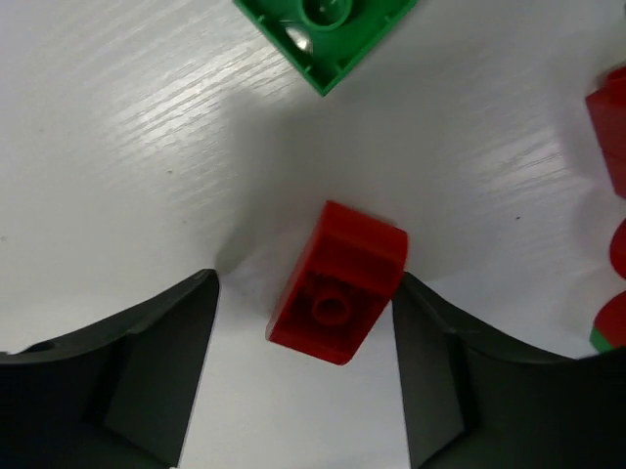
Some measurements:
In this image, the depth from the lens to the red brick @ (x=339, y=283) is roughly 13 centimeters.
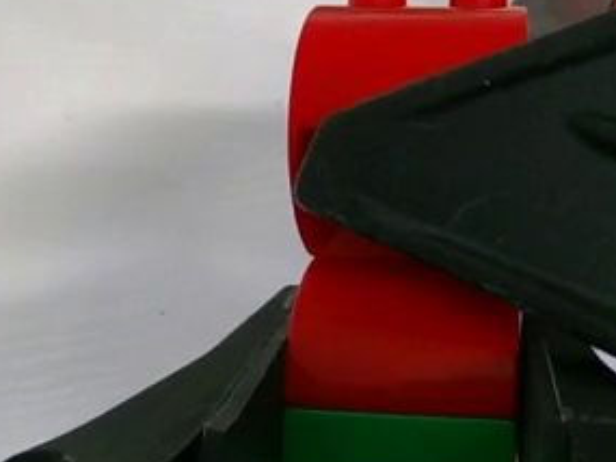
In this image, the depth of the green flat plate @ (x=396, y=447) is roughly 11 centimeters.
